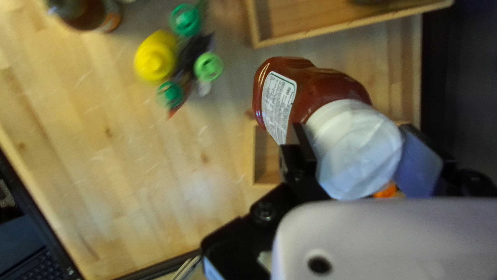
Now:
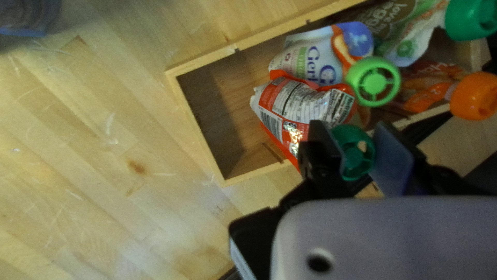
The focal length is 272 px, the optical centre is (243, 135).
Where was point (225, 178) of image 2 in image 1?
[254, 183]
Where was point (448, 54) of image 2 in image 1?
hidden
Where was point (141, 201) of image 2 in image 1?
[196, 177]
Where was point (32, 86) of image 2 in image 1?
hidden
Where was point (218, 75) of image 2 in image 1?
hidden
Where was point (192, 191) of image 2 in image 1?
[226, 183]
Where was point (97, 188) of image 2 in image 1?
[178, 161]
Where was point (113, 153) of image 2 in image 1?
[196, 146]
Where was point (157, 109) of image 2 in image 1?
[229, 132]
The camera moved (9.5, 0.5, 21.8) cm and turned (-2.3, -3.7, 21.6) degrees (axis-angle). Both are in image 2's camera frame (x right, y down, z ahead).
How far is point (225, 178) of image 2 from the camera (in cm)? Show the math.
In image 1: (254, 183)
Lens distortion: small
With the camera's turn undone = (254, 183) rotated by (2.3, 3.7, -21.6) degrees = (286, 162)
Disparity in x = 286 - 225 = 61 px
Pixels from centre = 286 - 243 = 43 px
Depth = (focal length * move right - pixels from centre * move ahead) / disparity = (272 * 9.5 - 43 * 21.8) / 61 = (2584 - 937.4) / 61 = 1646.6 / 61 = 27.0 cm
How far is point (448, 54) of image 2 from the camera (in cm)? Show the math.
In image 1: hidden, so can't triangulate
Depth by eye ≈ 24.6 cm
